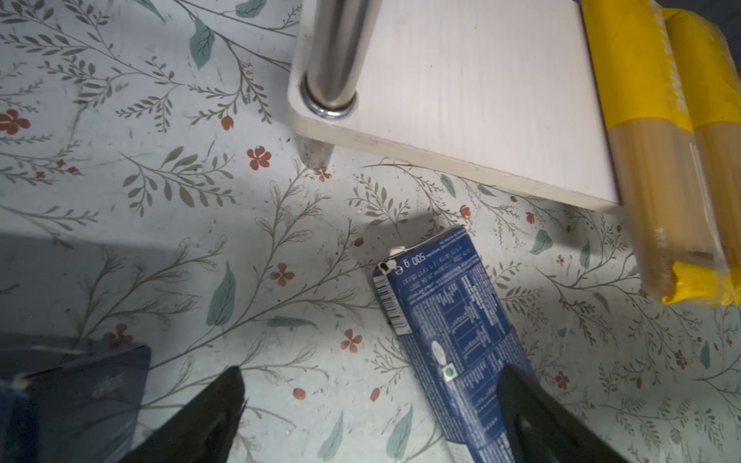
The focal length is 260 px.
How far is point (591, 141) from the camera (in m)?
0.205
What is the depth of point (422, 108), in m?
0.158
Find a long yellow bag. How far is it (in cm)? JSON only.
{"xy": [629, 55], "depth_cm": 21.4}
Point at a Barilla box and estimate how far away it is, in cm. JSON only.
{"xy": [441, 303], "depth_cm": 16.7}
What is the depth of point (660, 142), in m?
0.192
